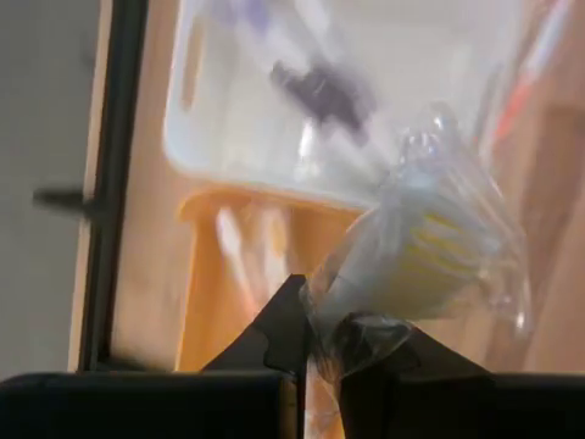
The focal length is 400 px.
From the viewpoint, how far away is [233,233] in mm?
266

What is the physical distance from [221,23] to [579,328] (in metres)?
0.333

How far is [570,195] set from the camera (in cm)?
28.4

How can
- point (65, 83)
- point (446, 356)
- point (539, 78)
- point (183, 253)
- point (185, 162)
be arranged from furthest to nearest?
point (65, 83)
point (183, 253)
point (539, 78)
point (185, 162)
point (446, 356)

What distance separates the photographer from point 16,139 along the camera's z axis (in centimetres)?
118.9

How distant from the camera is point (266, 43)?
0.859 feet

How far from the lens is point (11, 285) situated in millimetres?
1241

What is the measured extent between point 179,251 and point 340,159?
6.72 inches

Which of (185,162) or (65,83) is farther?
(65,83)

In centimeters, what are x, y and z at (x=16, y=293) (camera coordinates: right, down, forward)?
(-88.7, 23.7, 123.7)

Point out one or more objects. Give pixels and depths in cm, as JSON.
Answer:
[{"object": "orange bin", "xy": [248, 293], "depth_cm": 27.7}]

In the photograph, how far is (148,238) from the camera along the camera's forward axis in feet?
1.176

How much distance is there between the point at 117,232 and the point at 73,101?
977 millimetres

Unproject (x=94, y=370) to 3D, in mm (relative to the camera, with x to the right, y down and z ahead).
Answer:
(-187, 142, 365)

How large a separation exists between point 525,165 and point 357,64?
0.144 meters

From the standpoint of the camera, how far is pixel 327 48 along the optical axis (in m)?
0.263

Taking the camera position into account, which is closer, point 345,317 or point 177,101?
point 345,317

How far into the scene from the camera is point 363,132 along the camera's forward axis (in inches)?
10.37
